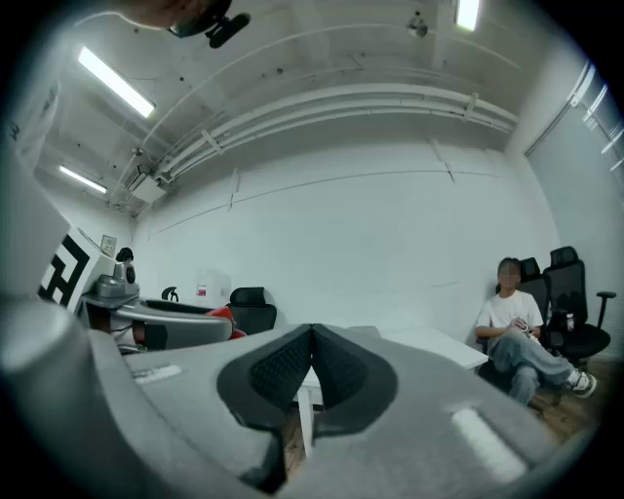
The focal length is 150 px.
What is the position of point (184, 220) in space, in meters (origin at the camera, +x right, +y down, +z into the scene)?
(-1.954, -0.452, 1.810)

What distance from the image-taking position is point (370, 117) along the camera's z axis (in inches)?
58.58

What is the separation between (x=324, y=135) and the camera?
155.7 centimetres

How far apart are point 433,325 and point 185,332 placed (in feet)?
4.664

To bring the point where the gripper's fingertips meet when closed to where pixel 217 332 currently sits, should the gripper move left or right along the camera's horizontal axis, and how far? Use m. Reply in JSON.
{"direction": "left", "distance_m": 0.070}

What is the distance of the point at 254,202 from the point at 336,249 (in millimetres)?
1040

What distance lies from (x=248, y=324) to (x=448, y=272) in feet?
5.620

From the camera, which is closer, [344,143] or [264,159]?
[344,143]

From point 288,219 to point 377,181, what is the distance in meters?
0.930

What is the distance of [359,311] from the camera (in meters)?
1.060

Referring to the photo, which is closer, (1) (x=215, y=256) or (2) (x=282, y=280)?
(2) (x=282, y=280)

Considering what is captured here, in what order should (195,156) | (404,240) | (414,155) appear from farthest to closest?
1. (195,156)
2. (414,155)
3. (404,240)

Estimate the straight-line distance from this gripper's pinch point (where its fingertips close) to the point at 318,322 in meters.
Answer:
1.133

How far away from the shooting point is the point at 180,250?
1.688 metres

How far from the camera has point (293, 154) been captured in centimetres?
157.5

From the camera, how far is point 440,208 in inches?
41.99

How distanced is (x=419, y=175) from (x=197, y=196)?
9.569 feet

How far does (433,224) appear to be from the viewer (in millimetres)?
1057

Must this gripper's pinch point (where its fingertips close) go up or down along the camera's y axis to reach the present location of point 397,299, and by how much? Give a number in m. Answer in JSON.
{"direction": "down", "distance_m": 0.328}

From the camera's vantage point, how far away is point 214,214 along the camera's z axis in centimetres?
164.4

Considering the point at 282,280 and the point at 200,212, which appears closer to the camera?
the point at 282,280

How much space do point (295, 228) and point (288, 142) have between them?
1.260 metres

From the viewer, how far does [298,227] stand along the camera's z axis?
132.6 centimetres

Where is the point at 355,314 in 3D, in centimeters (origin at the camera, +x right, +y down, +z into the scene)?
(32.9, 49.6, 106.2)

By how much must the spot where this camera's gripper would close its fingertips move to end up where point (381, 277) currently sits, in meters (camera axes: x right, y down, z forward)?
(0.543, 0.158, 0.970)

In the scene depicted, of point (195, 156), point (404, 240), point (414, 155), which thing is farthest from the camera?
point (195, 156)

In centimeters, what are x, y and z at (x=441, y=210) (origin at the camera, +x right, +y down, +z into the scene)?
(116.2, -36.5, 106.1)
